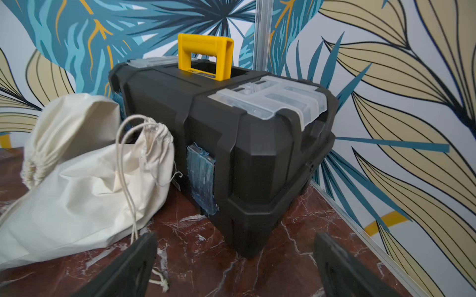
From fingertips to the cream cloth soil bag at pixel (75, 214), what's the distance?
21.2 cm
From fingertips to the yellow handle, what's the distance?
25.9 cm
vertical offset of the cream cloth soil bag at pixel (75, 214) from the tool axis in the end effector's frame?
6.6 cm down
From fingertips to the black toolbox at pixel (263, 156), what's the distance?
6.2 cm
